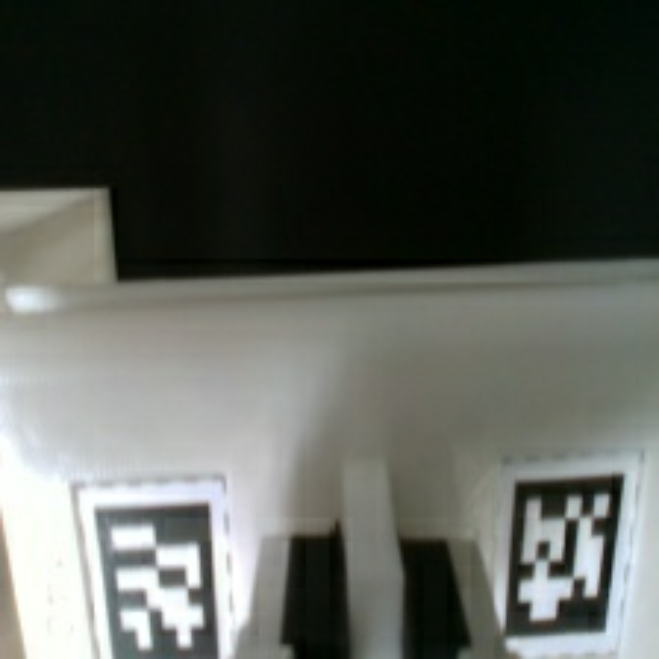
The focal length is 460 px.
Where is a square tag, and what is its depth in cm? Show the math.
Position in the image: (157, 554)
Edge pixels: (89, 573), (227, 568)
Span in the image = sqrt((227 - 89)^2 + (573 - 568)^2) = 138 px
Actual span: about 2.5 cm
Distance from the camera = focal length * actual span / span in the image = 460 * 2.5 / 138 = 8.3 cm
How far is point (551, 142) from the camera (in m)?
0.129
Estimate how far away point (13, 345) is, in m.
0.076
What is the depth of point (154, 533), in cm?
8.3
